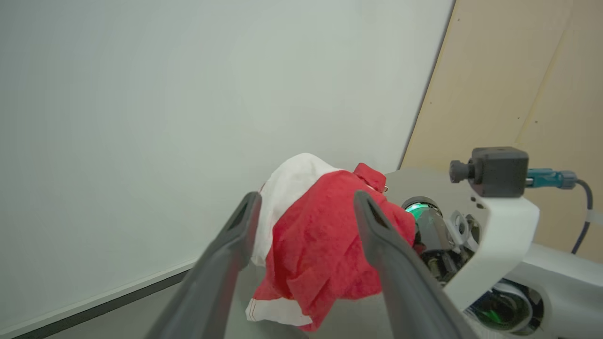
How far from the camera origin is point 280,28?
26.40 inches

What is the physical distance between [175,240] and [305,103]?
2.075ft

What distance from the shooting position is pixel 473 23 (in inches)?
41.33

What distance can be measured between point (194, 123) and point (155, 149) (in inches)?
4.53

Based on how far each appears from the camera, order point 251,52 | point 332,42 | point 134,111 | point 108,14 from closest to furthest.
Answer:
point 108,14, point 134,111, point 251,52, point 332,42

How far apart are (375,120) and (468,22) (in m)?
0.626

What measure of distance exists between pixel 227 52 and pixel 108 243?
568mm

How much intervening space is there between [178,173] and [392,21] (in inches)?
44.16

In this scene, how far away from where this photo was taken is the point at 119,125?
1.603 ft

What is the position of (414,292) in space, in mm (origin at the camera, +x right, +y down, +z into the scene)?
(30, 30, 61)

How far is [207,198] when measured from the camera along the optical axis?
70.6 centimetres

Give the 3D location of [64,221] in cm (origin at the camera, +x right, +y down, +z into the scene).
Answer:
(-51.3, 8.9, 47.2)

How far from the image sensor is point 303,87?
0.815m

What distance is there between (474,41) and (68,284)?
1763 millimetres

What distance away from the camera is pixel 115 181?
51.7 centimetres

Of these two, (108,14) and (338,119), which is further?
(338,119)

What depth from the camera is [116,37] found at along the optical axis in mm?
431

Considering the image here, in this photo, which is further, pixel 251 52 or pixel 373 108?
pixel 373 108

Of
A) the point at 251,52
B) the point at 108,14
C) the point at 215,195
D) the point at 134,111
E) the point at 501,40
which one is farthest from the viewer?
the point at 501,40

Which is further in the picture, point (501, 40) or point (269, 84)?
point (501, 40)

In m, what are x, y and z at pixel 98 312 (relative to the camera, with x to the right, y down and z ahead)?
(-0.511, 0.334, 0.549)

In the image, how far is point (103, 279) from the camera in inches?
22.47

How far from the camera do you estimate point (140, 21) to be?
448 millimetres
